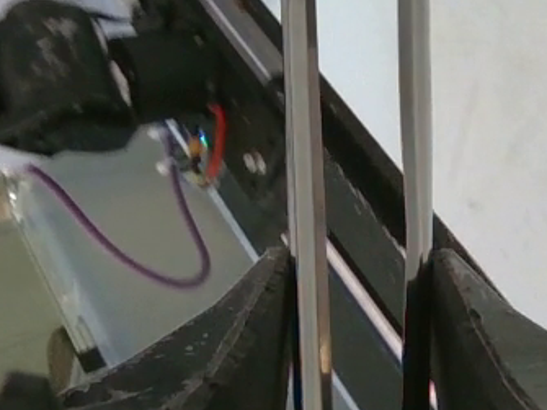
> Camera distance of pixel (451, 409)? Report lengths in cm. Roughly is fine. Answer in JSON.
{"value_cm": 11}
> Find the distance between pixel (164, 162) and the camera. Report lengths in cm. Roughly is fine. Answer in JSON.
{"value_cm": 59}
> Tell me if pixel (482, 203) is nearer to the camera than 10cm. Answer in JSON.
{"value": false}
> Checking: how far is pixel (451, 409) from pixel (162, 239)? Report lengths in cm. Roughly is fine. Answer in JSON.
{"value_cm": 55}
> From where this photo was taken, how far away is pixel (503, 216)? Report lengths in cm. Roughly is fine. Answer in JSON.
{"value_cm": 32}
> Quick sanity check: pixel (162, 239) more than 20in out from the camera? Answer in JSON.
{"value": true}
